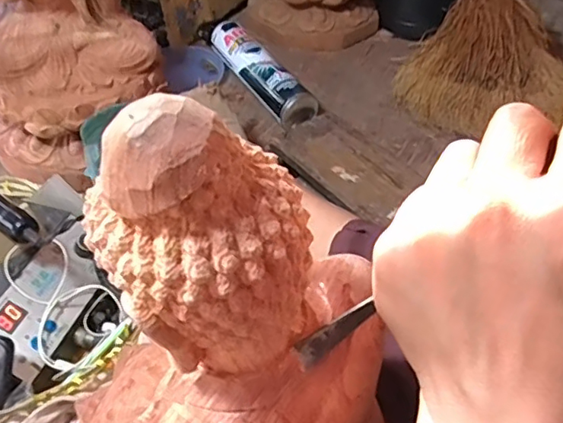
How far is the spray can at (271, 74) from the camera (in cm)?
85.8
